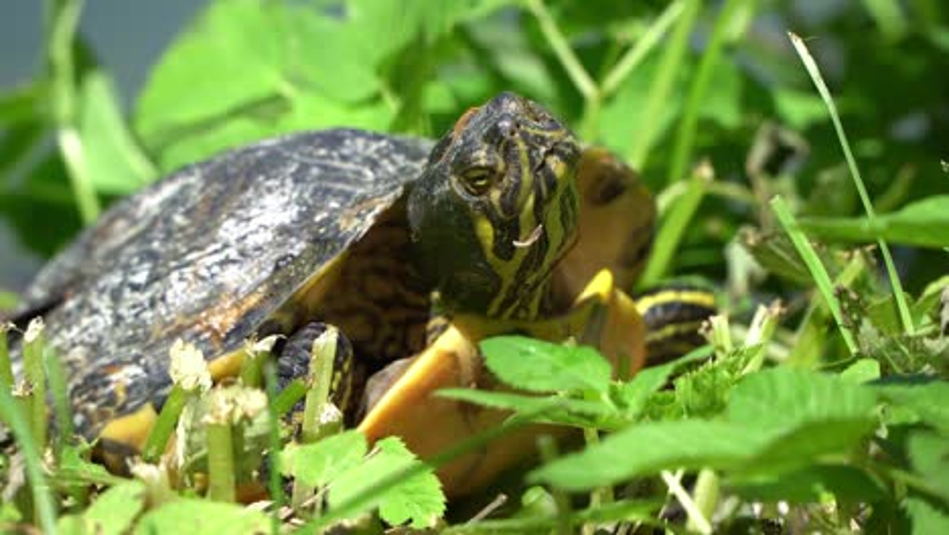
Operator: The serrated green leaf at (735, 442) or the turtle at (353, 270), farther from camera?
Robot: turtle
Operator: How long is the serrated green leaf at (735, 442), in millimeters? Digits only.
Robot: 72
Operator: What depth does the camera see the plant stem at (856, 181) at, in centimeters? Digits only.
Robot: 56.8
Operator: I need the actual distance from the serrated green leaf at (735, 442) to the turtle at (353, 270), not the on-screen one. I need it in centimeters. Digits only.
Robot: 22.4
